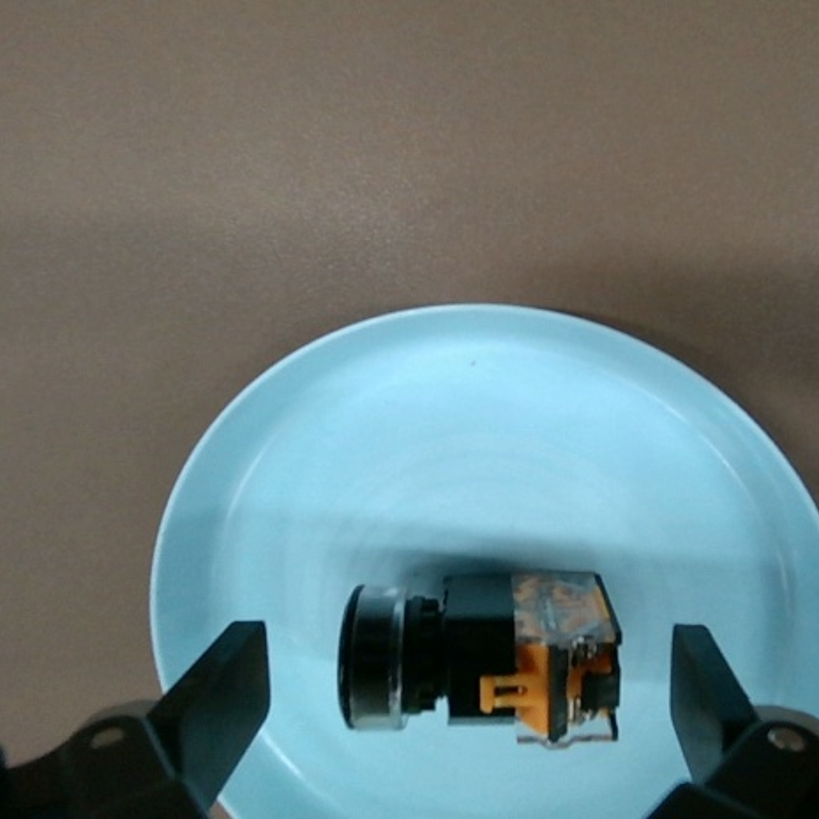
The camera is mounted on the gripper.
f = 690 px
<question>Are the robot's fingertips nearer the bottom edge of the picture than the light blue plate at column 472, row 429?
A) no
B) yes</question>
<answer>B) yes</answer>
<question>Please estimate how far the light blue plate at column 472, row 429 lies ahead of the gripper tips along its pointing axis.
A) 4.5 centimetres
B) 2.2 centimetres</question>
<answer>B) 2.2 centimetres</answer>
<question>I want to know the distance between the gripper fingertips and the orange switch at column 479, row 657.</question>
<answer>0.7 centimetres</answer>
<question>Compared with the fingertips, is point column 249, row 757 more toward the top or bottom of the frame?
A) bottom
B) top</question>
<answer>A) bottom</answer>
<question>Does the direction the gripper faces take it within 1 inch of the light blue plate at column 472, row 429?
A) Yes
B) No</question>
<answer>B) No</answer>
